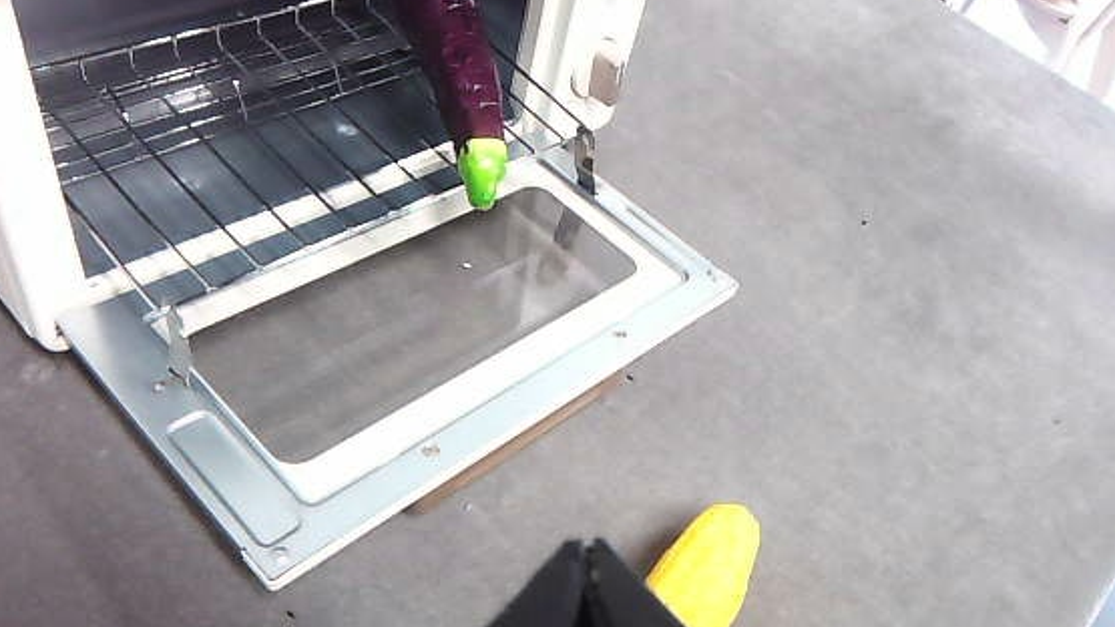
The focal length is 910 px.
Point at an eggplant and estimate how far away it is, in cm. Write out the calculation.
Position in the image: (453, 73)
Endpoints: (434, 90), (494, 66)
Size in the image = sqrt((494 - 434)**2 + (90 - 66)**2) = 65 px
Physical size ~ 3.3 cm
Distance from the camera = focal length * physical size / size in the image = 910 * 3.3 / 65 = 46.2 cm
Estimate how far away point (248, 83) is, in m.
0.557
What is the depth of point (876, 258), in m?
0.620
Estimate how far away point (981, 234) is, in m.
0.666
